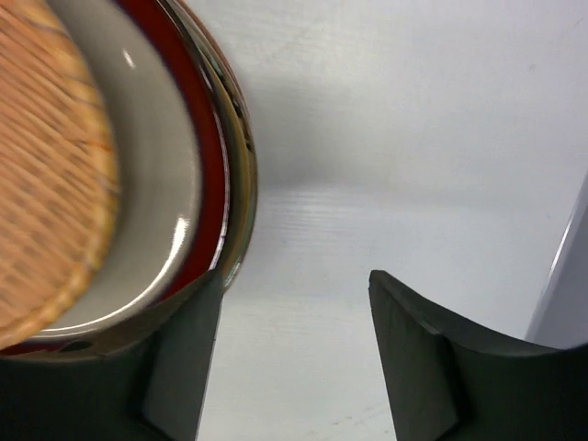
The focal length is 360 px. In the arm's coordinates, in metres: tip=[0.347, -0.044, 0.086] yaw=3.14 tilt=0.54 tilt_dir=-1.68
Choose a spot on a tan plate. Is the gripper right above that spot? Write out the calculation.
Tan plate: at (58, 169)
Going straight down, the gripper lands at: (285, 215)
Gap right in the picture ≈ -0.084 m
Gap up in the picture ≈ 0.048 m
Picture right, in the arm's axes = (cos(yaw), sin(yaw)) = (cos(3.14), sin(3.14)) = (-1.000, 0.002)
Picture up, in the arm's axes = (-sin(yaw), cos(yaw)) = (-0.002, -1.000)
Move = gap right × picture right + gap up × picture up = -0.084 × (-1.000, 0.002) + 0.048 × (-0.002, -1.000) = (0.084, -0.048) m
New position = tip + move = (0.347, -0.044) + (0.084, -0.048) = (0.431, -0.092) m
Distance to move = √(0.084² + (-0.048)²) = 0.097 m
Lined up (within 0.02 m)? 0.097 ≥ 0.02, so no
